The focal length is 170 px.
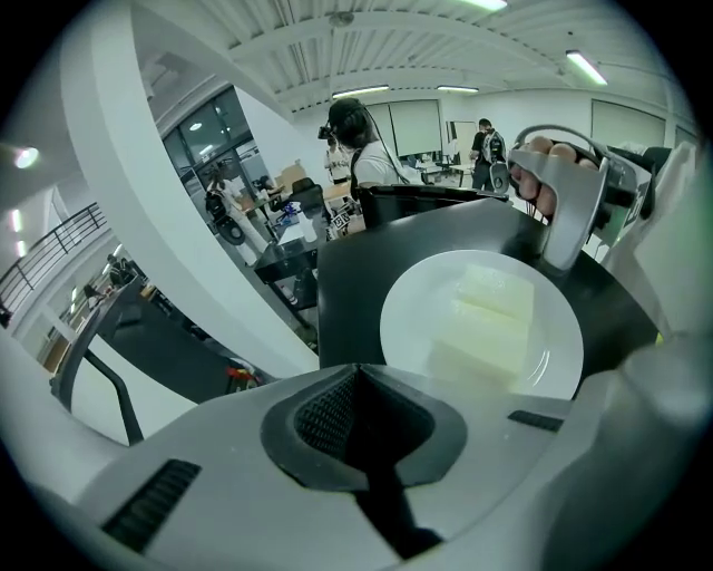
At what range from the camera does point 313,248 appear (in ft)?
3.69

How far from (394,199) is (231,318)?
0.87 m

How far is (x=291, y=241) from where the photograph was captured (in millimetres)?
1309

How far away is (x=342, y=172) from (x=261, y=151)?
3340mm

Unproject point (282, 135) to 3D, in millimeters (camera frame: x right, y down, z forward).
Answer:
(-2251, -4506, 3874)

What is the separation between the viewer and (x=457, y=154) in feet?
14.39

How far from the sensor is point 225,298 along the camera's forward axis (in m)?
0.66

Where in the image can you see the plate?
[407,336]

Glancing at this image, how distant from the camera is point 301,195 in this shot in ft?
7.48

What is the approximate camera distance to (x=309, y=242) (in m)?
1.19

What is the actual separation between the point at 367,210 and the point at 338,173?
349.8 centimetres

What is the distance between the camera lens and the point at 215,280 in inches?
24.17

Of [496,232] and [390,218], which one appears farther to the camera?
[390,218]

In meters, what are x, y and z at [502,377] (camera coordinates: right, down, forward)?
(0.099, 0.064, 0.084)

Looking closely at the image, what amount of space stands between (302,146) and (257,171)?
1.71 m

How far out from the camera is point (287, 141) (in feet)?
13.23

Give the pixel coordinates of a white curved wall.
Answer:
(166, 224)
